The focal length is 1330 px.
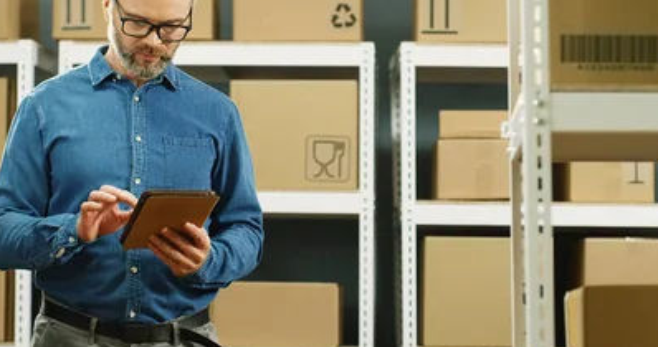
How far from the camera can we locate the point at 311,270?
4.52m

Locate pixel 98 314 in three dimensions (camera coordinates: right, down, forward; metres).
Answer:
(-0.39, 0.24, 2.25)

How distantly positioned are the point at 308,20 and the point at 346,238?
0.86 meters

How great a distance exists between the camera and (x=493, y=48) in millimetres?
4028

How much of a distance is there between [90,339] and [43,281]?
0.14m

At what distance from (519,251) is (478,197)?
178cm

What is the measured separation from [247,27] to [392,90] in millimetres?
640

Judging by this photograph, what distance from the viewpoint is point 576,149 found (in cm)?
221

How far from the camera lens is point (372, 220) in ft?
13.1

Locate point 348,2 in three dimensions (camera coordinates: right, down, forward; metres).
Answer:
(0.06, -0.52, 4.02)

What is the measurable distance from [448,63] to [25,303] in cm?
146

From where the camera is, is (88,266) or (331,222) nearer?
(88,266)

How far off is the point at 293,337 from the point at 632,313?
82.7 inches

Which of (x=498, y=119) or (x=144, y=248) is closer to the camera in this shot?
(x=144, y=248)

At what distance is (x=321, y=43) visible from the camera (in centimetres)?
401

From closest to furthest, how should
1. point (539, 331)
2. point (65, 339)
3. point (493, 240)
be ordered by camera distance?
point (539, 331), point (65, 339), point (493, 240)

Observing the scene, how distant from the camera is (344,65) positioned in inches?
157

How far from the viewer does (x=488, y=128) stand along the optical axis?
13.2 feet

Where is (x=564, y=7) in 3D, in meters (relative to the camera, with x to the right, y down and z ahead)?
(0.34, -0.24, 1.94)

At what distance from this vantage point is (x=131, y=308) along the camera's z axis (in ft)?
7.35

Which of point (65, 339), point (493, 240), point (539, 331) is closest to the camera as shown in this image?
point (539, 331)

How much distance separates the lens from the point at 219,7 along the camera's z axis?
432cm
